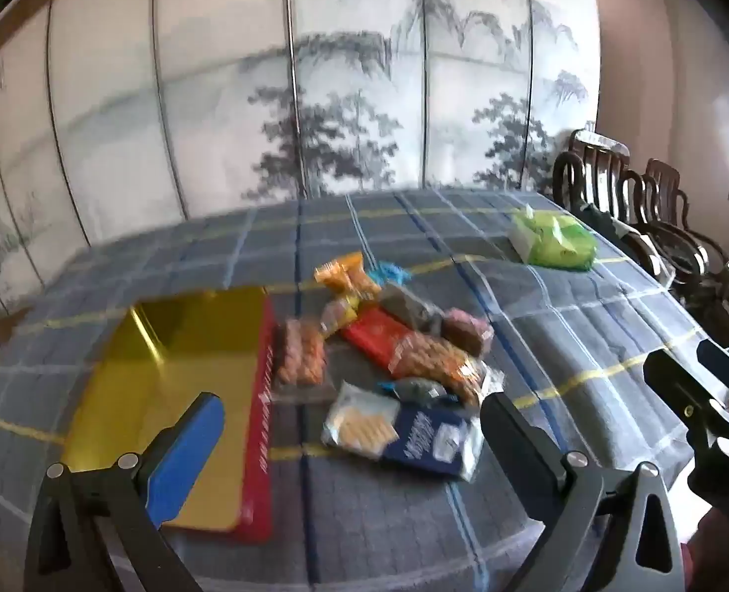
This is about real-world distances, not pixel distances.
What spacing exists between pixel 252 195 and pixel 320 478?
3.511ft

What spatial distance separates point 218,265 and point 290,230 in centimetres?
14.6

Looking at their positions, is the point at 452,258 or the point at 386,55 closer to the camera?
the point at 452,258

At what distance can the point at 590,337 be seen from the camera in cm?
28.8

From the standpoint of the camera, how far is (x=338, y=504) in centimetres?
17.1

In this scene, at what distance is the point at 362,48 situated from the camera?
0.809 meters

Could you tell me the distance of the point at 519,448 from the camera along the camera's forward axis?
7.3 cm

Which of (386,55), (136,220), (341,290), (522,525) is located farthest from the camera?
(136,220)

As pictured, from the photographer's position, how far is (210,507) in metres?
0.161

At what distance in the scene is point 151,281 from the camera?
0.404 metres

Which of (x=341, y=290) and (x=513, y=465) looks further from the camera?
(x=341, y=290)

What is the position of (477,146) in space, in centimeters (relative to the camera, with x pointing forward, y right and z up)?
(113.3, 48.8, 64.1)

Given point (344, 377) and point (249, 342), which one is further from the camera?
point (249, 342)

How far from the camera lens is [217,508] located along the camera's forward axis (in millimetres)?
162

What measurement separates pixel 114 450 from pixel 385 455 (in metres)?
0.236

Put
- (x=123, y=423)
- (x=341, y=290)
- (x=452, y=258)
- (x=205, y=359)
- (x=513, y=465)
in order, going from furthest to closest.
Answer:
(x=452, y=258) > (x=341, y=290) > (x=205, y=359) > (x=123, y=423) > (x=513, y=465)

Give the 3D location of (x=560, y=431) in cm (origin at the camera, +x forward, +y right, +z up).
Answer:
(20.2, 16.8, -11.3)

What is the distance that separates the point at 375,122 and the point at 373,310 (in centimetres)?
94.6

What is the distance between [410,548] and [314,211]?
564 mm

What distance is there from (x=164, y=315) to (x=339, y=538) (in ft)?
0.944

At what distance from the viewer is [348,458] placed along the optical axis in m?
0.201

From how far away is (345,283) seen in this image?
33.5 centimetres

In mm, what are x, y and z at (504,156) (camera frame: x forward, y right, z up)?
(1169, 630, 627)
